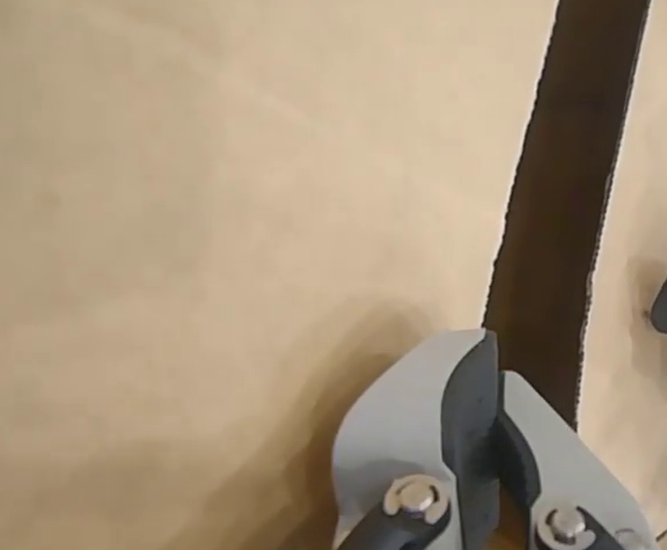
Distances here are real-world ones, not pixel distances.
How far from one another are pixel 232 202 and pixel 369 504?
0.174ft

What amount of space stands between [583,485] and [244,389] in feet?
0.194

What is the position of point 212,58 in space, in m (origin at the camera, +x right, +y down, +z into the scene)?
(-0.015, -0.029, 0.087)

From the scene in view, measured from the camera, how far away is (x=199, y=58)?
8.5 cm

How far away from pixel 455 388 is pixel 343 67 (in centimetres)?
5.7

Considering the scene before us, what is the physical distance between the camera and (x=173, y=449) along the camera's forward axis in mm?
87

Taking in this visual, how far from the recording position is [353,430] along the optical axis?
9.6cm

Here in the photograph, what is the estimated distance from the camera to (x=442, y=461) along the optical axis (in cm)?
8.9

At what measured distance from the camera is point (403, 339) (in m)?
0.118

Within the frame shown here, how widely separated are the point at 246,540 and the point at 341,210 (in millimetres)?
59

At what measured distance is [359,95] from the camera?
10.3cm

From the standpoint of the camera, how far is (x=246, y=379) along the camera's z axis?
0.094 m

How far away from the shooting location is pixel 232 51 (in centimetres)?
8.8

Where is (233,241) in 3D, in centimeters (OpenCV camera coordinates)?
(-1.4, -0.5, 9.1)

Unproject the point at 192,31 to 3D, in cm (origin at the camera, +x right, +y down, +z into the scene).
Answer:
(-1.7, -3.1, 8.4)

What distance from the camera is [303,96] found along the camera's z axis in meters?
0.096
